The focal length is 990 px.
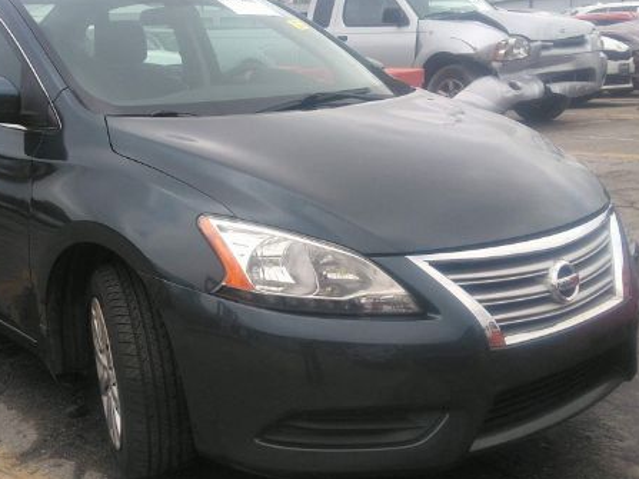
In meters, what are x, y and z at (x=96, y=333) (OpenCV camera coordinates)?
(-0.73, 0.31, 3.18)

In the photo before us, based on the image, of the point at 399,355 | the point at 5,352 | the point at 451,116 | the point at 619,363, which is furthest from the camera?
the point at 5,352

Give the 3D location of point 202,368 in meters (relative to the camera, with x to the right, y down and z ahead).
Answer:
(-0.32, 0.35, 2.67)

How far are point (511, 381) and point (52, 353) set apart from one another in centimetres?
158

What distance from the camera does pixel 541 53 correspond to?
11319mm

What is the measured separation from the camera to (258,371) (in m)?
2.58

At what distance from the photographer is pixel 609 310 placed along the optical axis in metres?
2.95

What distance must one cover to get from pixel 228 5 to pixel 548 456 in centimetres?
228

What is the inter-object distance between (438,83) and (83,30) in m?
7.99

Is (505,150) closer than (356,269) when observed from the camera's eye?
No

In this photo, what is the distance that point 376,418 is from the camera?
2.60m

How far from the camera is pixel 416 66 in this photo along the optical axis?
11284mm

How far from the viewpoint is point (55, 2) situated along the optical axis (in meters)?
3.77

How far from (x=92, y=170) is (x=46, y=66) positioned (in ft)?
1.90

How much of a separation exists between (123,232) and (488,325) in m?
1.06

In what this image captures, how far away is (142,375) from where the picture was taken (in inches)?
111

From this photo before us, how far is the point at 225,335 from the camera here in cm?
259

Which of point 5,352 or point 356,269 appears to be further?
point 5,352

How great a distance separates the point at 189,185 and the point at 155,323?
0.41m

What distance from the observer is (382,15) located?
11.7 meters

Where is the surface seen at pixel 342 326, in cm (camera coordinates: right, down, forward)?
(6, 22, 254)

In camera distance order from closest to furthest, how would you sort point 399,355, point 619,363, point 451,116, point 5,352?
point 399,355, point 619,363, point 451,116, point 5,352

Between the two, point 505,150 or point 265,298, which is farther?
point 505,150
